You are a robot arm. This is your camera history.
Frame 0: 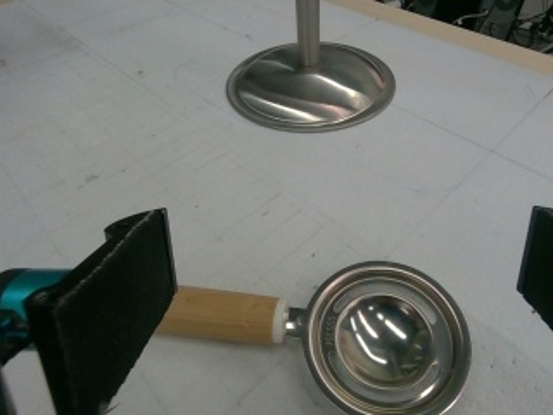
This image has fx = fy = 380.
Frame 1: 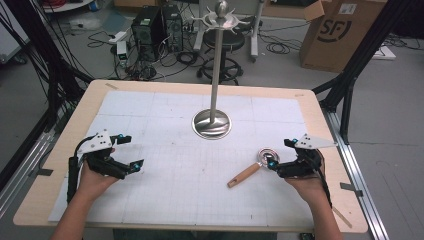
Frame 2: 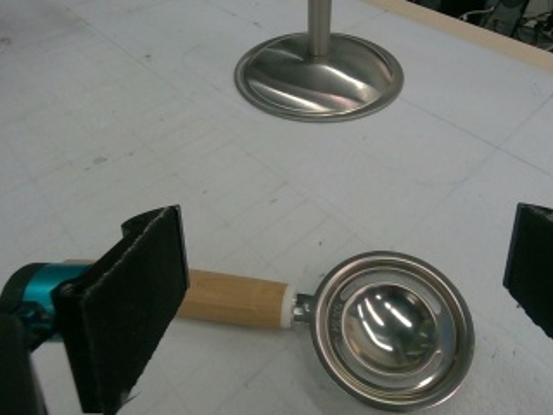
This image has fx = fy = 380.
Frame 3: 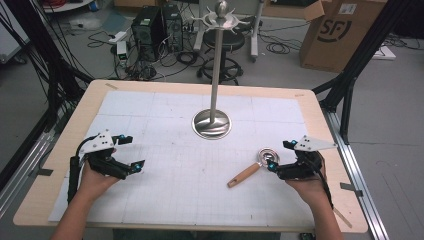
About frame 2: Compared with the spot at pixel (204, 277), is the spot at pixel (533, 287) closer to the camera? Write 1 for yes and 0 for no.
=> 1
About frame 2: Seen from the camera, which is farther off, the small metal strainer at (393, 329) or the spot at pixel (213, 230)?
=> The spot at pixel (213, 230)
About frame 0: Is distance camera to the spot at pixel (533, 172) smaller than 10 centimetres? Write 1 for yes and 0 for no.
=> 0
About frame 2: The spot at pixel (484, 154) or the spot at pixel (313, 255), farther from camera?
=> The spot at pixel (484, 154)
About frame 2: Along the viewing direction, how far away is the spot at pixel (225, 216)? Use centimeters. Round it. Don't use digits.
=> Twenty-two centimetres
